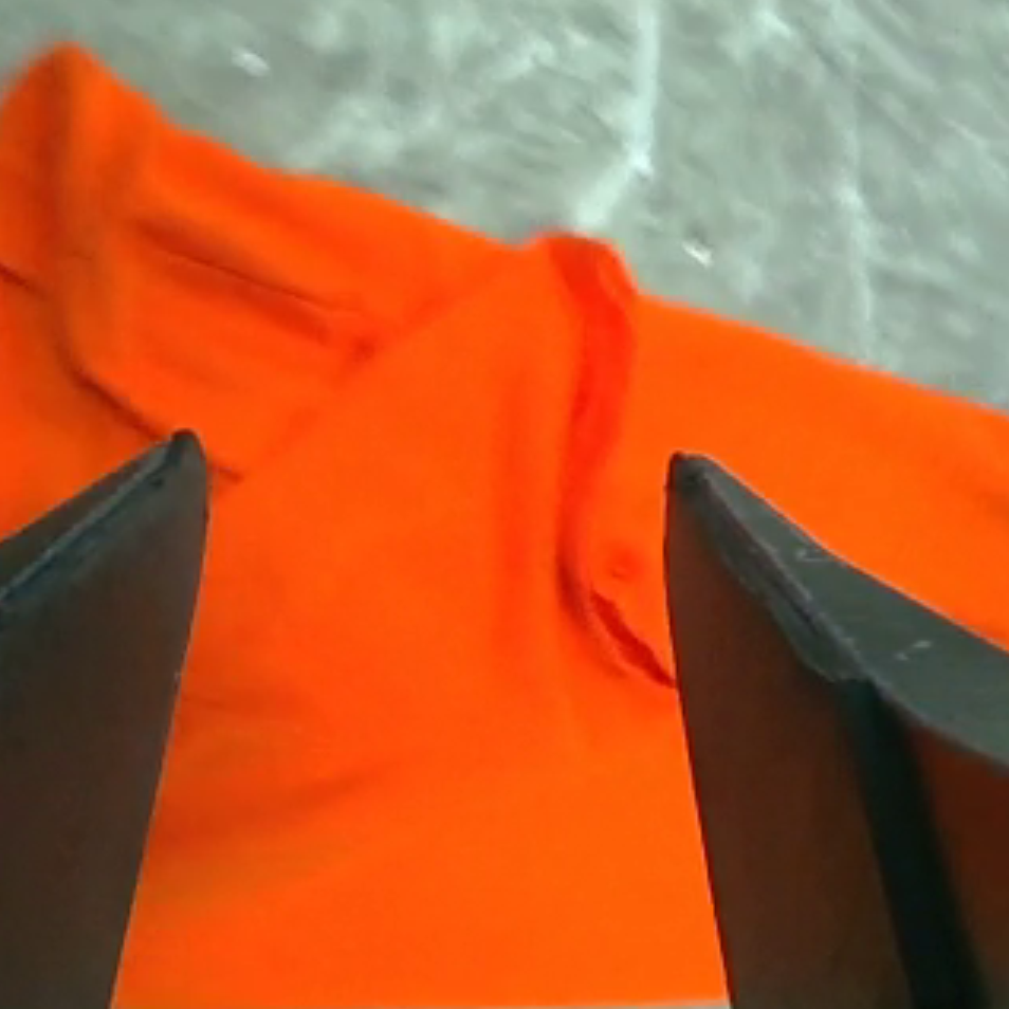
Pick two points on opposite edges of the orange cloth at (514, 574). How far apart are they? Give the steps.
Actual span ≈ 22.3 cm
Endpoints: (352, 1008), (627, 274)
Apparent span = √((627 − 352)² + (1008 − 274)²) = 784 px
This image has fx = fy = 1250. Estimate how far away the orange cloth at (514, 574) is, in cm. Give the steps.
Distance from the camera = focal length × actual span ÷ apparent span = 1250 × 22.3 ÷ 784 = 35.6 cm
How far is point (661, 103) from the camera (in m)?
0.434
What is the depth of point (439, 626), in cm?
36.4
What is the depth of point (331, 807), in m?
0.339
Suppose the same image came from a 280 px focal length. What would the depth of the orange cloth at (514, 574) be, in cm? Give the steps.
Distance from the camera = focal length × actual span ÷ apparent span = 280 × 22.3 ÷ 784 = 8.0 cm
